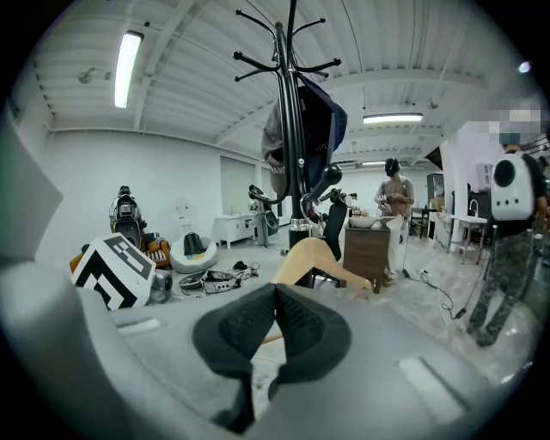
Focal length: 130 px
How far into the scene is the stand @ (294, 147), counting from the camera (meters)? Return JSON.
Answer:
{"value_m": 0.24}
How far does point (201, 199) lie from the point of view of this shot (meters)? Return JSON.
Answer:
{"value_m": 2.91}
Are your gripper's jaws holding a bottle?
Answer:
No, they aren't holding a bottle.
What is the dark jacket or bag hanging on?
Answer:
It is hanging on the black coat rack.
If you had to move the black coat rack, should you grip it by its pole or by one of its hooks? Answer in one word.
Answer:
Pole
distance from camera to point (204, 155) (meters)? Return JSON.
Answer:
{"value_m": 2.92}
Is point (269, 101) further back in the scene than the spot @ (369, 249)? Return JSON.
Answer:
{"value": true}
